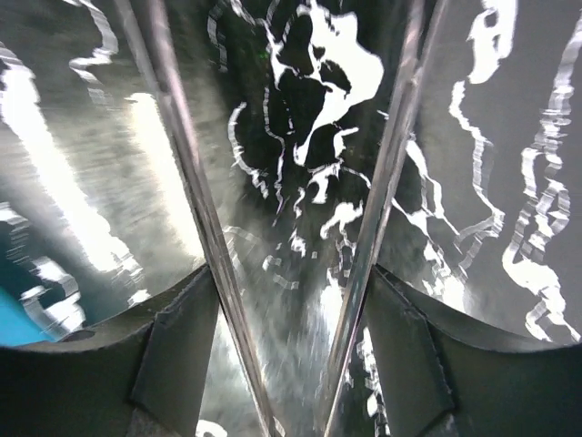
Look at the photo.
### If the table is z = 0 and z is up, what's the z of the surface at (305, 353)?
roughly 0.0 cm

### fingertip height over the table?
roughly 2.2 cm

